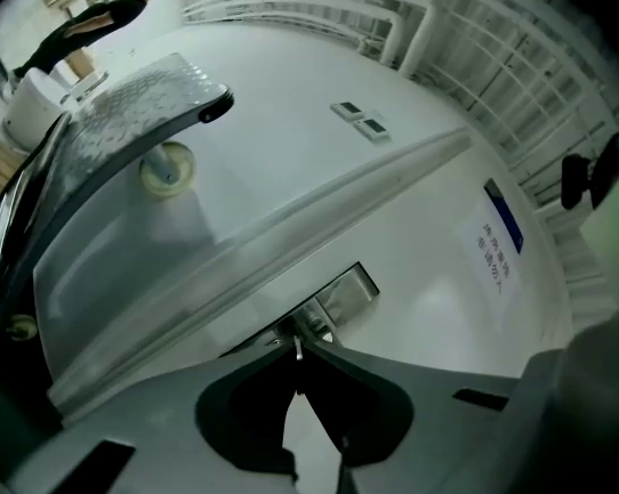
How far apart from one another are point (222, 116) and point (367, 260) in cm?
57.1

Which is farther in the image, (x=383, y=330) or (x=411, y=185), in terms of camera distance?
(x=411, y=185)

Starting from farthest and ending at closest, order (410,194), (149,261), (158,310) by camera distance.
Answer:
(410,194) > (149,261) > (158,310)

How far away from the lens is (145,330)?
221 millimetres

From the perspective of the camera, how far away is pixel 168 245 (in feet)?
0.947

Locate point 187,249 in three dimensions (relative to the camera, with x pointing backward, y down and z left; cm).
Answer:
(-29.1, 0.2, 23.8)

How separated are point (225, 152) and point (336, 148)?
0.279 m

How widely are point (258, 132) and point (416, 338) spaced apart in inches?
23.65

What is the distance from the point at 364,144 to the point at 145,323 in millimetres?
661

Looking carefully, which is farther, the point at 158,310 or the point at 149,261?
the point at 149,261

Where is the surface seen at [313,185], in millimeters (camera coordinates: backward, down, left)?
(-361, -133, -10)

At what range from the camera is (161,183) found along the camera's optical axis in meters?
0.274

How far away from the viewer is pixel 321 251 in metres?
0.301

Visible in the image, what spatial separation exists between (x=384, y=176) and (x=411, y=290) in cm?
26.2

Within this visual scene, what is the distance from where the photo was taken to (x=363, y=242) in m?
0.318

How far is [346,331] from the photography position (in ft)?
0.888

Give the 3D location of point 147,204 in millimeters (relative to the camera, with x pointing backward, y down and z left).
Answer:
(-310, -109, 385)

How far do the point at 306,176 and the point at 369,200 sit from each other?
5.70 inches

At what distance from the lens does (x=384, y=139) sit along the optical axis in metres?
0.446

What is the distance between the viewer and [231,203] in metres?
0.332

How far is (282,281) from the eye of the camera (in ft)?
0.908

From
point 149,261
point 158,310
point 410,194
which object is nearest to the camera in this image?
point 158,310

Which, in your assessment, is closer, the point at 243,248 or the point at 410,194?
the point at 243,248
